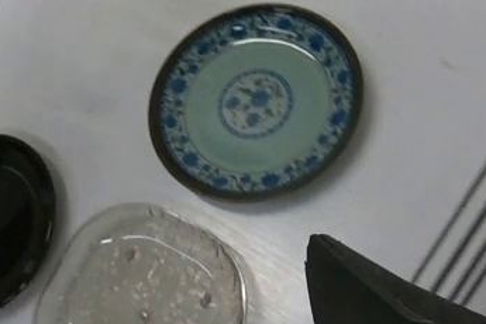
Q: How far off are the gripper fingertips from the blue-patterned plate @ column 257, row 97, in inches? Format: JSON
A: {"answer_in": 10.4}
